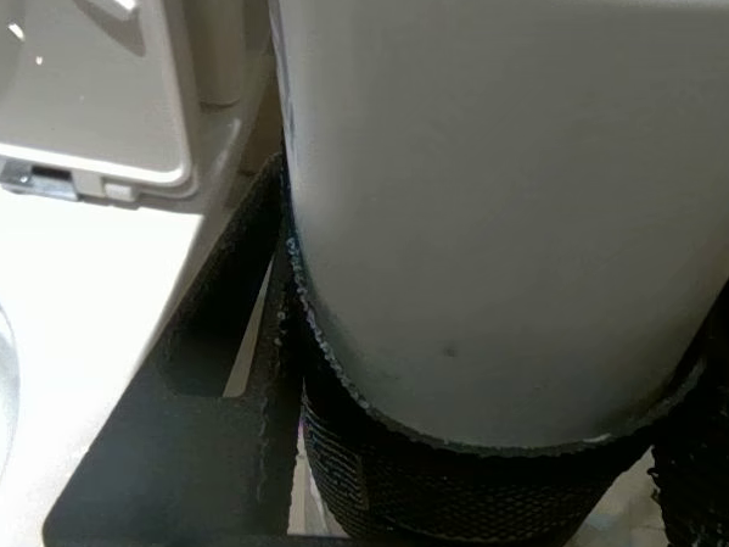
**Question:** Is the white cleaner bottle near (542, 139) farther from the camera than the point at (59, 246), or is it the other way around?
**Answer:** point at (59, 246)

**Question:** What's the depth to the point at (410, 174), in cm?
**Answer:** 6.0

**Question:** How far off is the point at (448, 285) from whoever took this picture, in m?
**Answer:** 0.067

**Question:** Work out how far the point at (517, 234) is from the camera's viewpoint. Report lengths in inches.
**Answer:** 2.4

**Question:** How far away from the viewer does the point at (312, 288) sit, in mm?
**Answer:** 84

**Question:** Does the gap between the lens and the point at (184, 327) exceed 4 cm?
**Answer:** Yep

